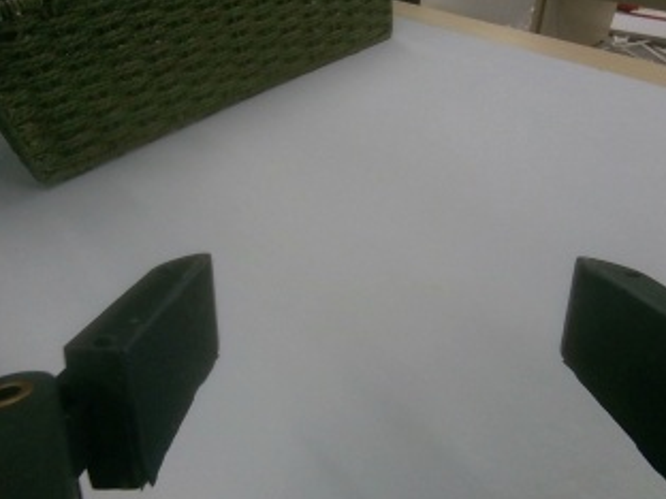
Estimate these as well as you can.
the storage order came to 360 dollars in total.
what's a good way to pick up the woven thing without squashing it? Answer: grip it gently by the rim
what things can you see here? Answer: green woven basket, white surface, dark gripper jaws, pale wooden edge
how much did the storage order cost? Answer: it cost 360 dollars.
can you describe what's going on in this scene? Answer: a gripper with two dark jaws is held open over a mostly empty white surface. a green woven basket sits at the top left, and there's a pale wooden edge with some blurry clutter beyond it.
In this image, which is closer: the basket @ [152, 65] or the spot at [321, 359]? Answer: the spot at [321, 359]
